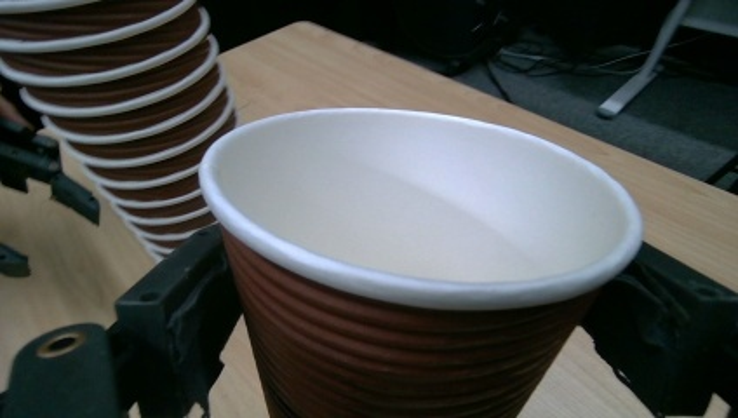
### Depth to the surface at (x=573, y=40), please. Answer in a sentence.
The depth is 1641 millimetres.

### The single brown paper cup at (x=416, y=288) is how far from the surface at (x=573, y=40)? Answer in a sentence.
That's roughly 1970 millimetres.

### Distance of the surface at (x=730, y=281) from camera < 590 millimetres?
Yes

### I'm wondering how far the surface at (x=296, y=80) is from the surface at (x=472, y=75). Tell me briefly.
Straight line: 1368 millimetres.

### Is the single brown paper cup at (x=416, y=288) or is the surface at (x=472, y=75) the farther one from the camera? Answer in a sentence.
The surface at (x=472, y=75) is more distant.

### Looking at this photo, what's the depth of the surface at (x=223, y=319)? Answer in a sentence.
It's about 77 millimetres away.

